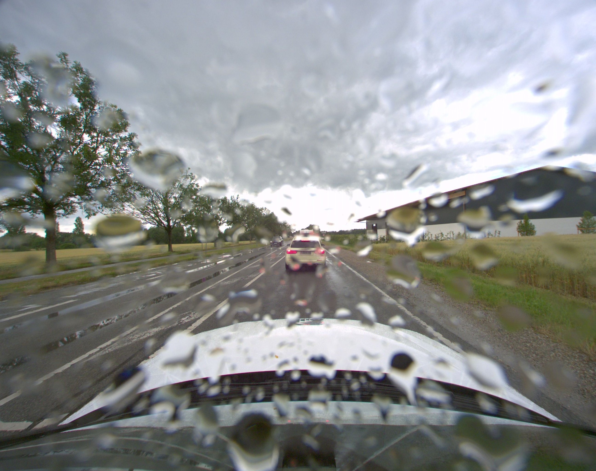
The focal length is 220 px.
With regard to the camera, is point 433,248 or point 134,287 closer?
point 134,287

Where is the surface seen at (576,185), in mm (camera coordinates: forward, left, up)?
(32617, -40104, 7000)

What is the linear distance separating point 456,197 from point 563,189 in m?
14.0

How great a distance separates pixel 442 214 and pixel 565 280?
123 ft

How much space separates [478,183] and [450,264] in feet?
93.5

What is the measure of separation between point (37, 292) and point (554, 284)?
17187 millimetres

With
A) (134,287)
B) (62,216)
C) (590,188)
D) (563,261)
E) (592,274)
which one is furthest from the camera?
(590,188)

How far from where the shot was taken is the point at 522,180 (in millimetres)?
32830

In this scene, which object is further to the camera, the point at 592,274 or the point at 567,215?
the point at 567,215

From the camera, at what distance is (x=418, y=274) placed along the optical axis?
8.53 metres

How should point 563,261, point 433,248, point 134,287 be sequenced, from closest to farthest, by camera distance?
1. point 563,261
2. point 134,287
3. point 433,248

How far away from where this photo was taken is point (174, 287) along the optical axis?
735 cm

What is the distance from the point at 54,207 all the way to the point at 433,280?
23301 mm

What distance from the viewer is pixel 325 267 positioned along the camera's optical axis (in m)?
9.16

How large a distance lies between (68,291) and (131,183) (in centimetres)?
1504

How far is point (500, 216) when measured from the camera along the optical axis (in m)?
32.9

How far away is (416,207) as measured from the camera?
160ft

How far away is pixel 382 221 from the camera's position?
70.9m

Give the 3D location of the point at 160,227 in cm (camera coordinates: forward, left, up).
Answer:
(2888, 1840, 88)

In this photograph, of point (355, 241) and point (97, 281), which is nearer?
point (97, 281)

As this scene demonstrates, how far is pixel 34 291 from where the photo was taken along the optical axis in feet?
26.8

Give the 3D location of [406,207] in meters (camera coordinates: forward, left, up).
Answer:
(46.95, -21.87, 5.49)

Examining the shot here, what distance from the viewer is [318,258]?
30.5 ft
